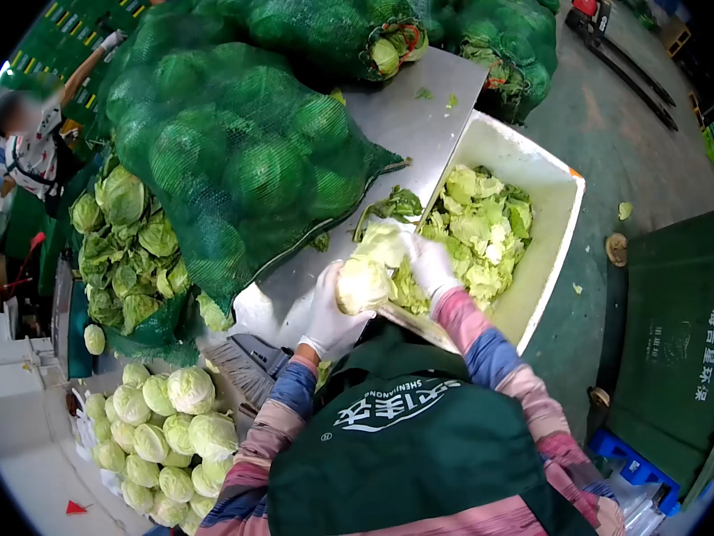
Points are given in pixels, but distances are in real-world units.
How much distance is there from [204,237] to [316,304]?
22.0 centimetres

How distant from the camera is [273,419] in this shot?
1.107 feet

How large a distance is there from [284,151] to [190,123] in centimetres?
15.5

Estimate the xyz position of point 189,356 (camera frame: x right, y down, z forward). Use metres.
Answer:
(-0.463, 0.240, 0.625)

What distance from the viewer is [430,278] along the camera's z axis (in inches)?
17.14

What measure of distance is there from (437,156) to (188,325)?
76.5 cm

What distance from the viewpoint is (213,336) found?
2.027 ft

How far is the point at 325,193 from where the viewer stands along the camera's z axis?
0.467m

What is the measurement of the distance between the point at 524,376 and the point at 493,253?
2.092 feet

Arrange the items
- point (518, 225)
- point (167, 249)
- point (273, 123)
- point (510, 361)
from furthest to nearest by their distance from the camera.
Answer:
1. point (518, 225)
2. point (167, 249)
3. point (273, 123)
4. point (510, 361)

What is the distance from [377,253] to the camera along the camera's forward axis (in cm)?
55.2

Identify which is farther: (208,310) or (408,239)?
(208,310)

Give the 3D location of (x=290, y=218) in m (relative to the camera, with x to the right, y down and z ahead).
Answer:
(-0.119, -0.089, 0.474)

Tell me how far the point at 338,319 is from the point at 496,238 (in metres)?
0.697

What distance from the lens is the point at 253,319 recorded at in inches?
23.83

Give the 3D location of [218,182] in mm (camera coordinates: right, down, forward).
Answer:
(-204, -126, 351)

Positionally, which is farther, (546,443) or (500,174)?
(500,174)

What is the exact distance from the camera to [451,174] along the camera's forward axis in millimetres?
880

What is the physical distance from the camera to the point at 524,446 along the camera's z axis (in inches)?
7.01

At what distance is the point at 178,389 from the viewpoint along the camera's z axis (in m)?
0.485

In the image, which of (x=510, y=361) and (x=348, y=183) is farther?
(x=348, y=183)

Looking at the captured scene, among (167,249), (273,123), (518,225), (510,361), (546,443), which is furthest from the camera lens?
(518,225)

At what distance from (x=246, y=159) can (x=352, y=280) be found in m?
0.263
